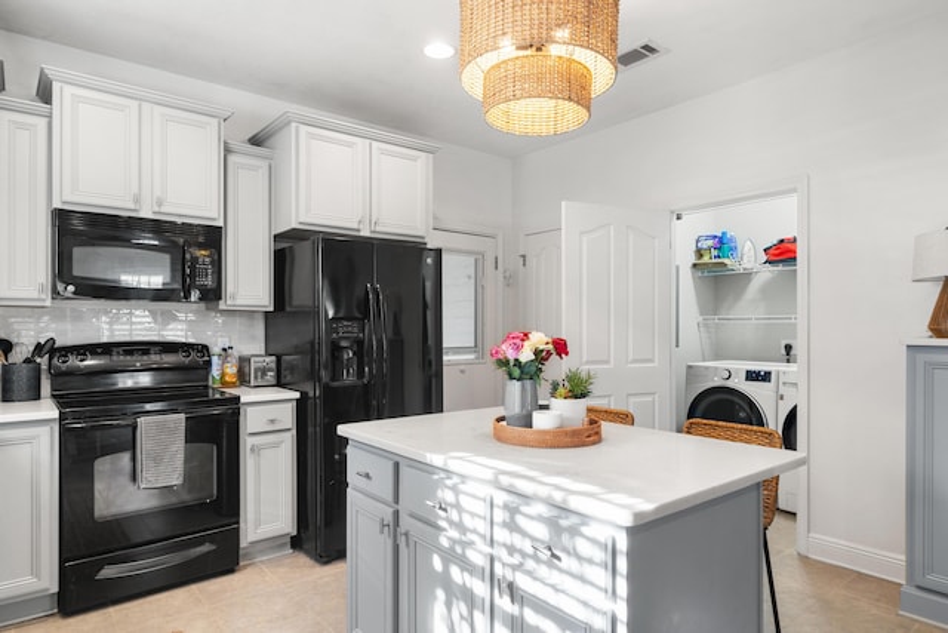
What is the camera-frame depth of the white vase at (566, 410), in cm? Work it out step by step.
Opposite edges: (549, 409), (587, 409)
Physical size across the line of sight ≈ 12.2 cm
Size in pixels = 587 - 549 = 38 px
Focal length ≈ 610 px
Depth = focal length * physical size / size in pixels = 610 * 12.2 / 38 = 195.8 cm
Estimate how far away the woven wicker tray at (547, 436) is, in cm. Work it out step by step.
Opposite edges: (492, 431), (602, 434)
Physical size across the line of sight ≈ 34.4 cm
Size in pixels = sqrt((602 - 492)^2 + (434 - 431)^2) = 110 px
Depth = focal length * physical size / size in pixels = 610 * 34.4 / 110 = 190.8 cm
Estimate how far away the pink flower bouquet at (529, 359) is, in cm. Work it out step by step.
Opposite edges: (489, 354), (568, 355)
Physical size across the line of sight ≈ 26.0 cm
Size in pixels = sqrt((568 - 489)^2 + (355 - 354)^2) = 79 px
Depth = focal length * physical size / size in pixels = 610 * 26.0 / 79 = 200.8 cm
